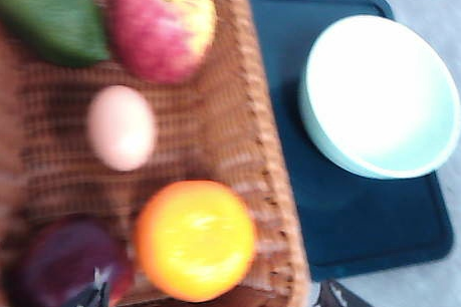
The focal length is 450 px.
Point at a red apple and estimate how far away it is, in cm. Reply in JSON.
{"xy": [164, 17], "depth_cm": 29.3}
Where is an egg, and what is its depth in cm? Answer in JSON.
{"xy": [122, 129], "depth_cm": 29.9}
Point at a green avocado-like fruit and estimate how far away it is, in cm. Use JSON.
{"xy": [39, 2], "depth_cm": 28.9}
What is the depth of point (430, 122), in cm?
39.5
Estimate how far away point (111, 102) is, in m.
0.303
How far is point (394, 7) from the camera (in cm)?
47.9
